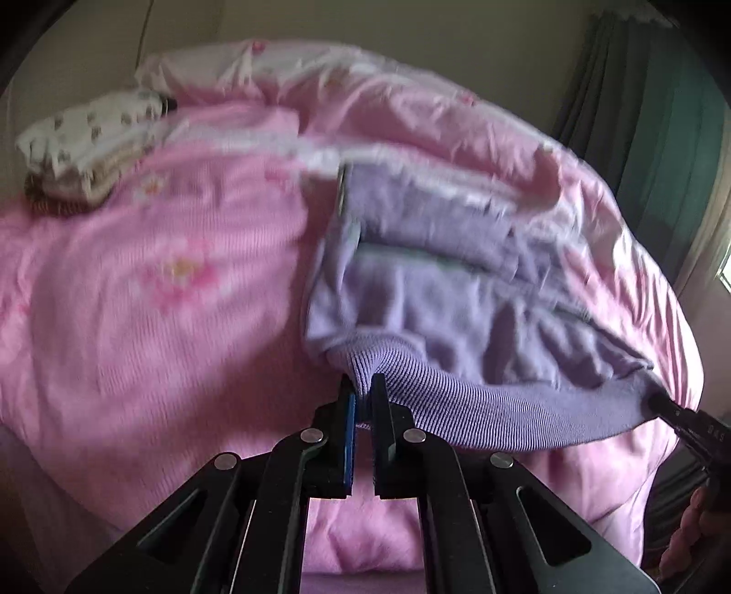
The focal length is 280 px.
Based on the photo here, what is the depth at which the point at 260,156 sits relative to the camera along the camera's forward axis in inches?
12.86

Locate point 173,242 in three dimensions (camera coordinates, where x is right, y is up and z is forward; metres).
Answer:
(-0.149, 0.053, 0.181)

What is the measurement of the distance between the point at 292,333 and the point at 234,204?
167 mm

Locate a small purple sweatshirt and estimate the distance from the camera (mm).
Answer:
[434, 292], 211 mm

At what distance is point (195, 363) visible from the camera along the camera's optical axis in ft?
0.467

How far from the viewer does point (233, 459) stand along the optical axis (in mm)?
64

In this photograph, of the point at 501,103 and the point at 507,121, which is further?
the point at 501,103

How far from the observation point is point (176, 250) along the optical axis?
0.178 m

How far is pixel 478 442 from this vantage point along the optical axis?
0.112m

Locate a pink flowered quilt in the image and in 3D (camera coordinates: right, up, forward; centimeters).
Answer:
(151,292), at (-14.2, 1.2, 15.0)

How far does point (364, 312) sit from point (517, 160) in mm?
522

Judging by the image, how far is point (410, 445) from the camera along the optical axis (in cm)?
7.1

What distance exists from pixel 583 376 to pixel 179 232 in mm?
377

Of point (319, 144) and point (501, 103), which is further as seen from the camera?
point (501, 103)

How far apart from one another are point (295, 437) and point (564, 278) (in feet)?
1.395

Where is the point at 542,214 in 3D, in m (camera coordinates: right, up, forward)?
(0.346, 0.183, 0.433)

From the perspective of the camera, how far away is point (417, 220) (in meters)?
0.265

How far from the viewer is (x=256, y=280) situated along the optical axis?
18.7cm

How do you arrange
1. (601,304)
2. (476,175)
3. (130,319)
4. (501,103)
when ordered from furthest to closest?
1. (501,103)
2. (476,175)
3. (601,304)
4. (130,319)
